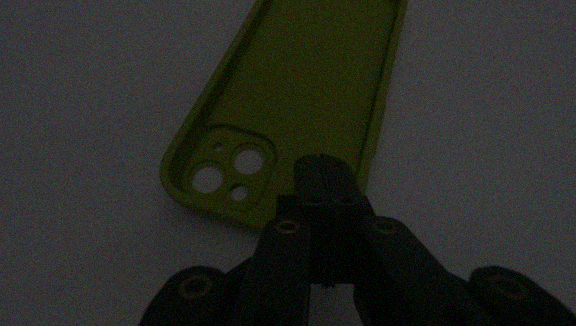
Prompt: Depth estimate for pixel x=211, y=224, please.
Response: 4.5 inches

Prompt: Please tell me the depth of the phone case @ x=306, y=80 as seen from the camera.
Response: 5.5 inches

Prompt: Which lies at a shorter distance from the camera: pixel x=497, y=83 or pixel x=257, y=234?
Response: Pixel x=257, y=234

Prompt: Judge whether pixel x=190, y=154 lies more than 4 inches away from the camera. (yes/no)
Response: Yes

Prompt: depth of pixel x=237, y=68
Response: 5.8 inches

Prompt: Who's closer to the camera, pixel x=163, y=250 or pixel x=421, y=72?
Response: Pixel x=163, y=250

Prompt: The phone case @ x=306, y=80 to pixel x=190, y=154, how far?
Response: 2.5 inches

